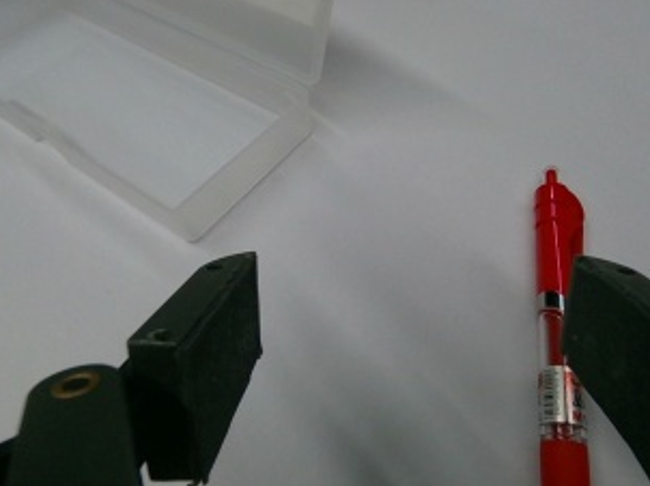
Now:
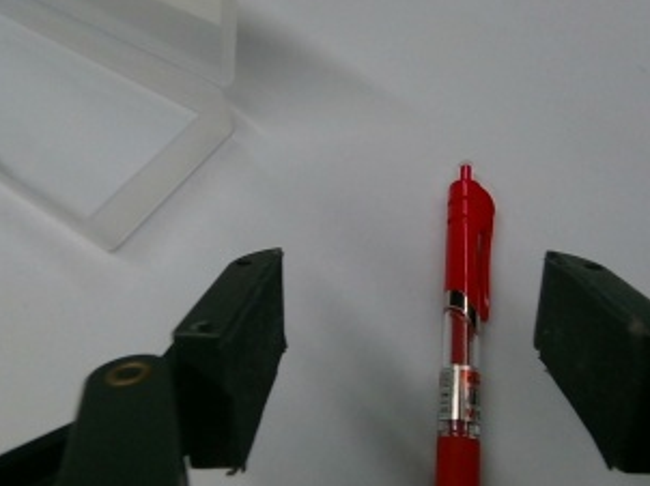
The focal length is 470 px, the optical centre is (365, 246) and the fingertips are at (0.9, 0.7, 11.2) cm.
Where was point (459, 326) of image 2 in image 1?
[557, 327]
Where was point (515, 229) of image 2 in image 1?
[604, 234]
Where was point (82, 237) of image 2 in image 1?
[165, 228]
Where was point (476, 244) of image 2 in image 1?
[568, 246]
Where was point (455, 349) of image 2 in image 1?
[553, 351]
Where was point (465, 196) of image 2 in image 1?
[553, 200]
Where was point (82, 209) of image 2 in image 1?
[169, 201]
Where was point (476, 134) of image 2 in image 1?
[559, 143]
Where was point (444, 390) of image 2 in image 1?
[546, 392]
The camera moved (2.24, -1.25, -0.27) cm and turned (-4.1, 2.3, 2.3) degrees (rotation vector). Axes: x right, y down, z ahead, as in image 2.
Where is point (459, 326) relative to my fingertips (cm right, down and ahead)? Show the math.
Match in image 1: (557, 327)
Lens distortion: small
Without the rotation = (557, 327) rotated by (4.1, -2.3, -2.3) degrees = (536, 285)
Disparity in x = 536 - 459 = 77 px
Pixels from centre = 536 - 365 = 171 px
Depth = (focal length * move right - pixels from centre * move ahead) / disparity = (470 * 2.24 - 171 * (-0.27)) / 77 = (1052.8 - (-46.17)) / 77 = 1098.97 / 77 = 14.3 cm
Right of the camera = (x - centre x) * depth / focal length = (459 - 365) * 14.3 / 470 = 2.9 cm
Down from the camera = (y - centre y) * depth / focal length = (326 - 246) * 14.3 / 470 = 2.4 cm
From the fingertips = (right, down, depth) - fingertips = (2.9, 2.4, 14.3) - (0.9, 0.7, 11.2) = (2.0, 1.7, 3.1) cm
If I closed now, would that point be between the fingertips? no
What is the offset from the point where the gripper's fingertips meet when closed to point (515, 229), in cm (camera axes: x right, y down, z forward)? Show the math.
Match in image 1: (604, 234)
Lens distortion: small
Without the rotation = (604, 234) rotated by (4.1, -2.3, -2.3) degrees = (581, 192)
Disparity in x = 581 - 515 = 66 px
Pixels from centre = 581 - 365 = 216 px
Depth = (focal length * move right - pixels from centre * move ahead) / disparity = (470 * 2.24 - 216 * (-0.27)) / 66 = (1052.8 - (-58.32)) / 66 = 1111.12 / 66 = 16.8 cm
Right of the camera = (x - centre x) * depth / focal length = (515 - 365) * 16.8 / 470 = 5.4 cm
Down from the camera = (y - centre y) * depth / focal length = (229 - 246) * 16.8 / 470 = -0.6 cm
From the fingertips = (right, down, depth) - fingertips = (5.4, -0.6, 16.8) - (0.9, 0.7, 11.2) = (4.5, -1.3, 5.6) cm
If I closed now, would that point be between the fingertips? no
